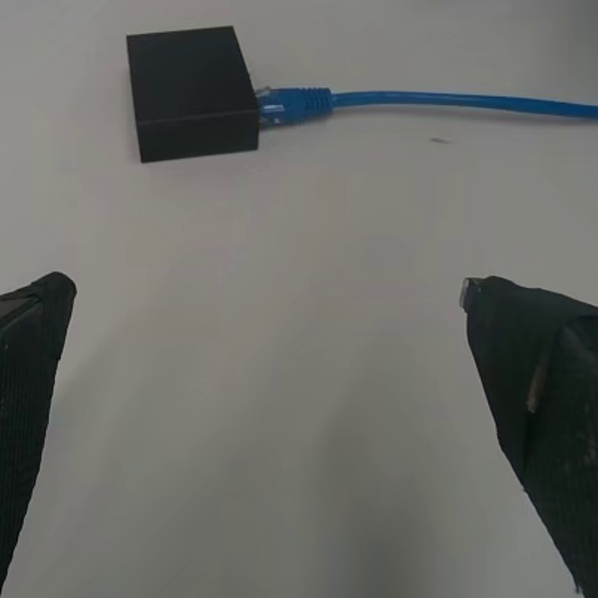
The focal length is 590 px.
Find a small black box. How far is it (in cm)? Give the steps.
Pixel: (193, 92)
Opposite edges: (134, 99), (251, 86)
Apparent span = sqrt((251 - 134)^2 + (99 - 86)^2) = 118 px
True span ≈ 4.4 cm
Distance from the camera = focal length * true span / apparent span = 590 * 4.4 / 118 = 22.0 cm
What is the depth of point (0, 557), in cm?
7.0
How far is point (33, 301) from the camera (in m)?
0.088
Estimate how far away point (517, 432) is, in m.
0.083
